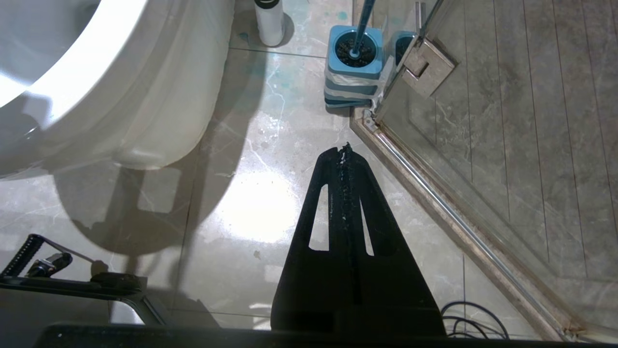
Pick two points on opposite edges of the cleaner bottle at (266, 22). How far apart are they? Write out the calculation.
Actual size ≈ 6.0 cm
Endpoints: (257, 23), (283, 21)
Size in pixels = √((283 − 257)² + (23 − 21)²) = 26 px
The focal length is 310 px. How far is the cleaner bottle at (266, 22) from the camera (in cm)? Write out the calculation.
Depth = focal length × actual size ÷ size in pixels = 310 × 6.0 ÷ 26 = 71.5 cm
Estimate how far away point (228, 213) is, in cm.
66.3
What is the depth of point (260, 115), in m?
0.727
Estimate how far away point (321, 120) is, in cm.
73.4
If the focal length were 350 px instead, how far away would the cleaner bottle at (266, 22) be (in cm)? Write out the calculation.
Depth = focal length × actual size ÷ size in pixels = 350 × 6.0 ÷ 26 = 80.8 cm
